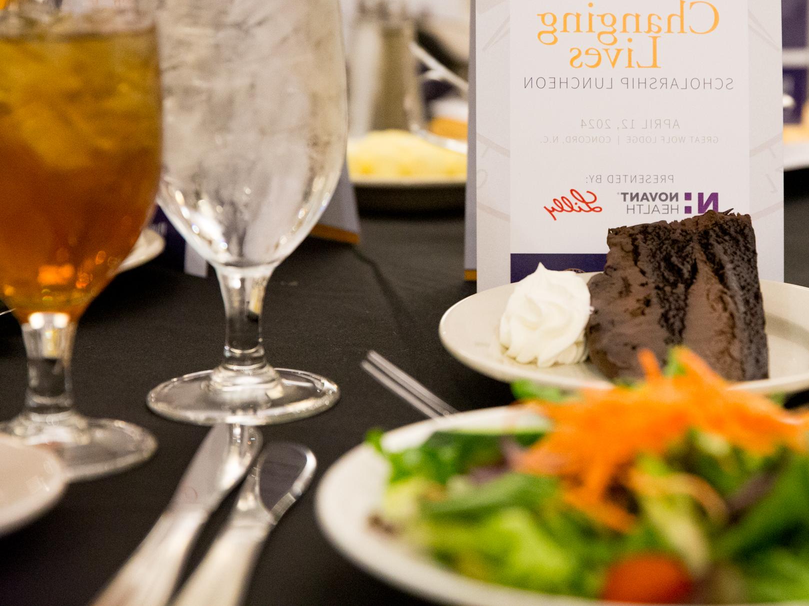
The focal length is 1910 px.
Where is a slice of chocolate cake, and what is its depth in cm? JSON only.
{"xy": [680, 297], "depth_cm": 76.7}
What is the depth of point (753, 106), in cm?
87.4
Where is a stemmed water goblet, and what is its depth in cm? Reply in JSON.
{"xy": [246, 151], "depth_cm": 71.8}
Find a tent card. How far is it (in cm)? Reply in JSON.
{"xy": [623, 48], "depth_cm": 86.7}
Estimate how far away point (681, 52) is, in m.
0.871
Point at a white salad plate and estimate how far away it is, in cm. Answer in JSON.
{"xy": [788, 315], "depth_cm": 81.0}
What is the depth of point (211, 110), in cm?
71.3
